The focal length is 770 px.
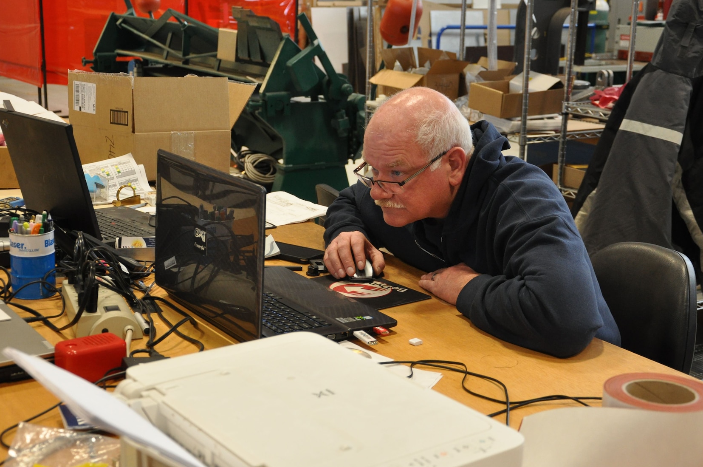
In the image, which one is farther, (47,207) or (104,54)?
(104,54)

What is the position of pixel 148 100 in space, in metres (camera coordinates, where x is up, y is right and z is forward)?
(0.42, -0.64, 2.44)

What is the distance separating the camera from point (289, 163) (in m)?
3.73

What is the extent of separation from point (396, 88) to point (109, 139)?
5.55 feet

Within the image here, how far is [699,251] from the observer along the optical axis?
2587mm

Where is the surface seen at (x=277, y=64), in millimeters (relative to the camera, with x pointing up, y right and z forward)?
(771, -340, 3523)

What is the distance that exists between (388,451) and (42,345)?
27.6 inches

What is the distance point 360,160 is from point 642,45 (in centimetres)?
228

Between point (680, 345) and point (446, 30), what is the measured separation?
6261 millimetres

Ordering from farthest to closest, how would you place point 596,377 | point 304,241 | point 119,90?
point 119,90, point 304,241, point 596,377

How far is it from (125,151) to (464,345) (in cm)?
151

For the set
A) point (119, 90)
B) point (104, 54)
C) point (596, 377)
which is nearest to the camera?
point (596, 377)

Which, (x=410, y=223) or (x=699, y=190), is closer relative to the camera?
(x=410, y=223)

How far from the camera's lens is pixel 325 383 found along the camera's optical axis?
888mm

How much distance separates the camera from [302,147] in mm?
3740

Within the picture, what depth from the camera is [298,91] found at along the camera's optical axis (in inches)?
144

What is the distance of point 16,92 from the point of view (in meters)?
6.50

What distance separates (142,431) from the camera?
685 mm

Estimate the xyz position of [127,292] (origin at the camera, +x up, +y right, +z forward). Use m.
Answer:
(-0.12, -0.44, 1.52)

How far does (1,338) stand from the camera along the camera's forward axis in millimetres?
1245

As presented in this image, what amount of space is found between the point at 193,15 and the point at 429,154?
528 centimetres

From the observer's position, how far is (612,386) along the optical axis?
919mm

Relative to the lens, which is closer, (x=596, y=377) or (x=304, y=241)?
(x=596, y=377)
